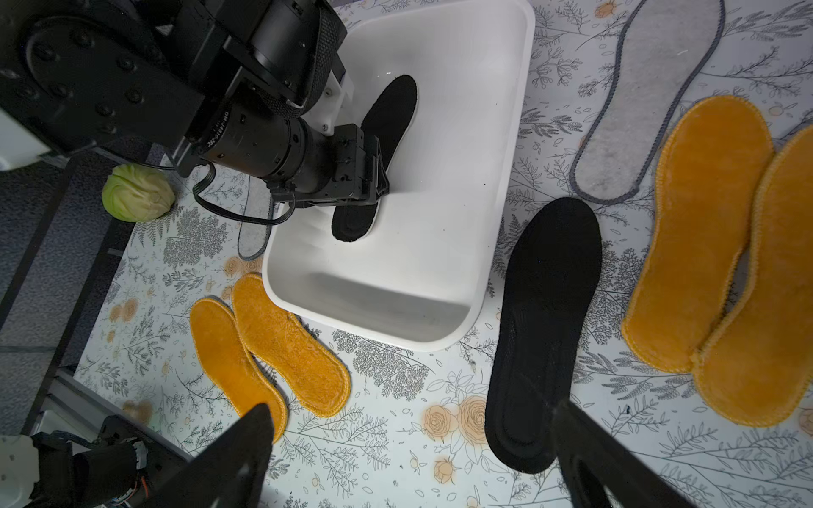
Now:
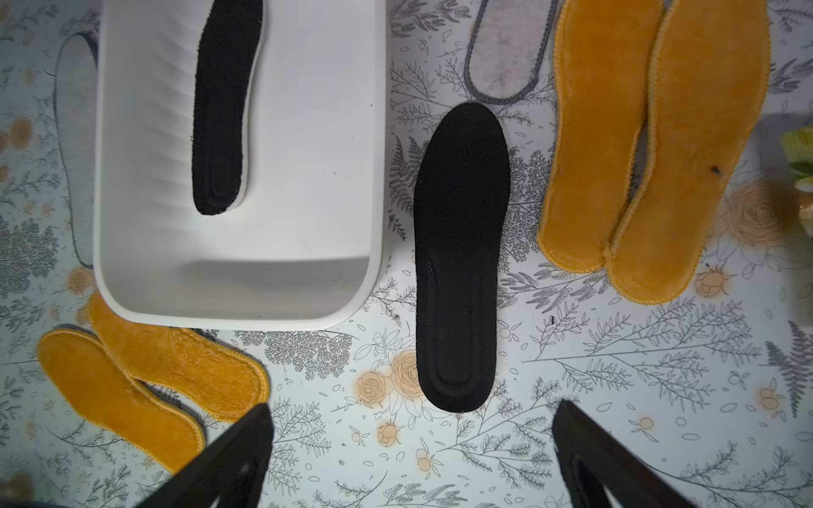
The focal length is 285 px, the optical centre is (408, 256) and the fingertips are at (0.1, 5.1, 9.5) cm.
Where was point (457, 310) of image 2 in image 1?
[532, 372]
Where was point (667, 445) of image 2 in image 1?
out of view
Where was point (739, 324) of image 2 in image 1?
out of view
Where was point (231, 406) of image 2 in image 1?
[317, 398]
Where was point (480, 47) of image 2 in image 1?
[587, 156]
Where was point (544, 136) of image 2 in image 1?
[639, 237]
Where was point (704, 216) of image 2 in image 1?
[810, 349]
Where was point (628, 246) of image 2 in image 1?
[719, 357]
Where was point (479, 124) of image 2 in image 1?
[578, 216]
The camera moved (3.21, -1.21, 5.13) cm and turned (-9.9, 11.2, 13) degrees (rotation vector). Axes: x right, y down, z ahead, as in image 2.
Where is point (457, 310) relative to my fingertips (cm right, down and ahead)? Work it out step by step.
In image 1: (532, 372)
Lens distortion: small
With the camera's turn undone = (532, 372) rotated by (9.9, -11.2, -13) degrees = (481, 291)
Parallax in x = 481 - 457 = 24 px
Pixels from centre = 481 - 408 = 73 px
Depth = (focal length · move right - pixels from centre · move ahead) / parallax = (285 · 3.21 - 73 · 5.13) / 24 = (914.85 - 374.49) / 24 = 540.36 / 24 = 22.5 cm
Right of the camera ≈ 3.8 cm
Down from the camera ≈ 4.0 cm
From the fingertips = (right, down, depth) - fingertips = (3.8, 4.0, 22.5) - (0.1, 5.1, 9.5) = (3.7, -1.1, 13.0) cm
Between the fingers? no
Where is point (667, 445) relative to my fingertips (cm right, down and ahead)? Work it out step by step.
In image 1: out of view, so can't triangulate
Estimated depth ≈ 20.6 cm
Right of the camera ≈ 18.8 cm
Down from the camera ≈ 12.8 cm
From the fingertips = (right, down, depth) - fingertips = (18.8, 12.8, 20.6) - (0.1, 5.1, 9.5) = (18.7, 7.7, 11.1) cm
Between the fingers? no
